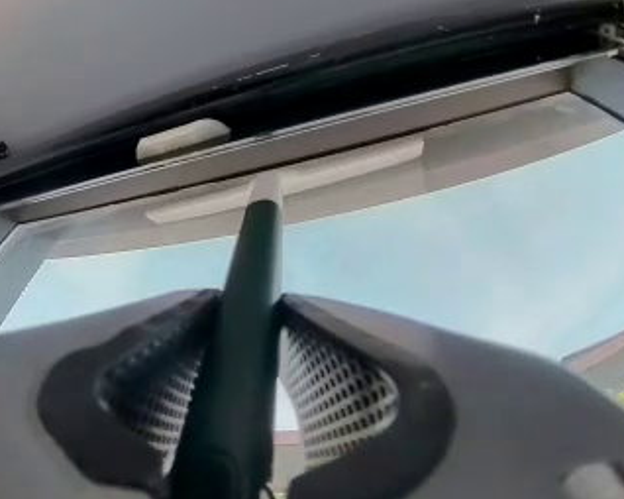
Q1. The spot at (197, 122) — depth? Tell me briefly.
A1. Somewhere near 199 millimeters.

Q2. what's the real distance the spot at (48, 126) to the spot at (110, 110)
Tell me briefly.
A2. Around 123 millimeters.

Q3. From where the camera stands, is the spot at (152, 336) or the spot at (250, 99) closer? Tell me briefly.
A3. The spot at (152, 336) is closest.

